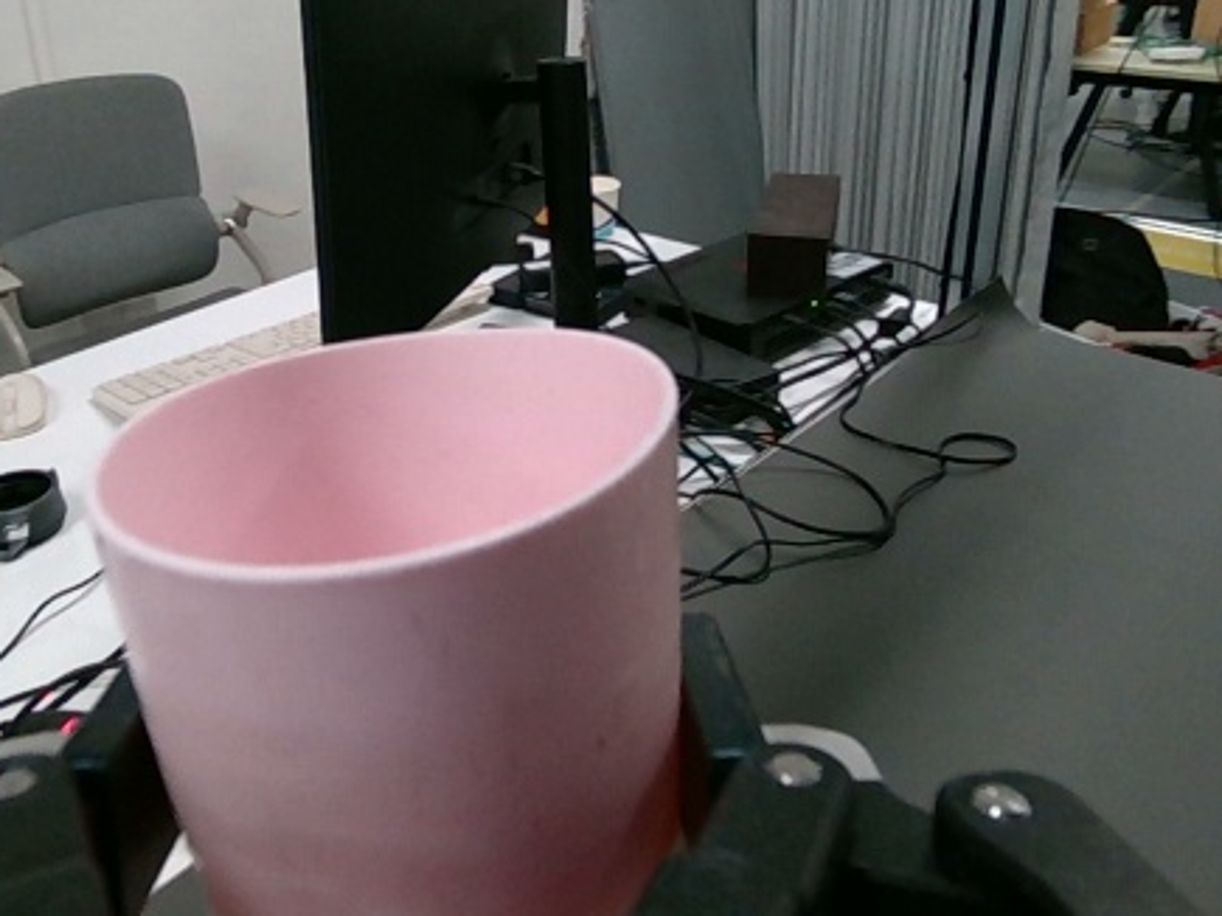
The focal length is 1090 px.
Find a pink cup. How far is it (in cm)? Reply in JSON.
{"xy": [400, 667], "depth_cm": 9.6}
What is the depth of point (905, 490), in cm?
87.2
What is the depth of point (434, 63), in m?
0.83
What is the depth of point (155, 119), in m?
2.16
